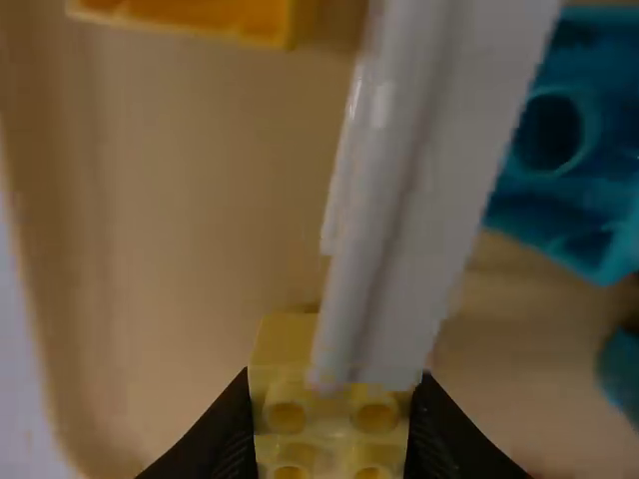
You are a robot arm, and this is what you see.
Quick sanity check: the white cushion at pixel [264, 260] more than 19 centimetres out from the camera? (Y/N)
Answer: Not in view.
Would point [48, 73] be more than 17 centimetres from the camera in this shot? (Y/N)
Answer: N.
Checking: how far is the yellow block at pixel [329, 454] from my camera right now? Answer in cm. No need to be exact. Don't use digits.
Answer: Eight centimetres.
